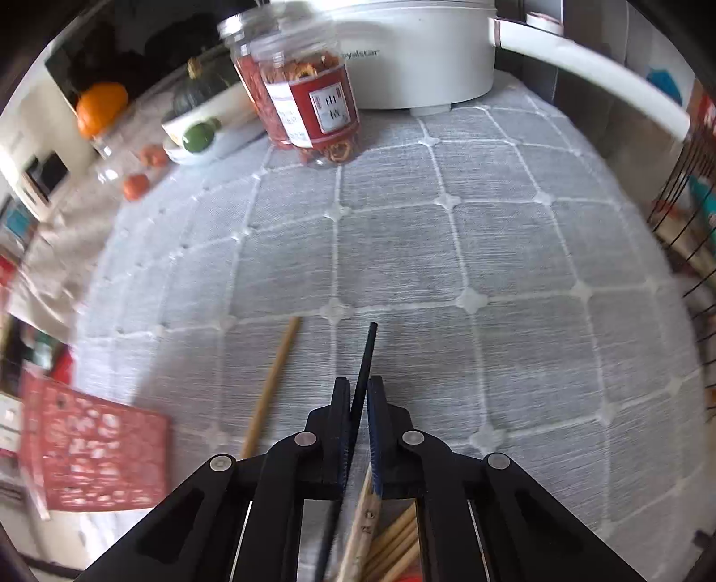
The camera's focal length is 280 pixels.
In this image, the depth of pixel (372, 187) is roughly 0.176 m.
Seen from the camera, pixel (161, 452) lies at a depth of 0.129 m.
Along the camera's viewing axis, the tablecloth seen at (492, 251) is 0.141 m out.
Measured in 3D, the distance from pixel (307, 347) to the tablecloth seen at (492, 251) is 0.116 m.
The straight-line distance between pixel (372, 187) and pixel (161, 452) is 0.231 m.
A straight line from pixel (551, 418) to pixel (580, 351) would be 0.039 m long.
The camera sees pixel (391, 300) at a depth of 0.143 m.
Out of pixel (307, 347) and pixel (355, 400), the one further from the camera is pixel (307, 347).
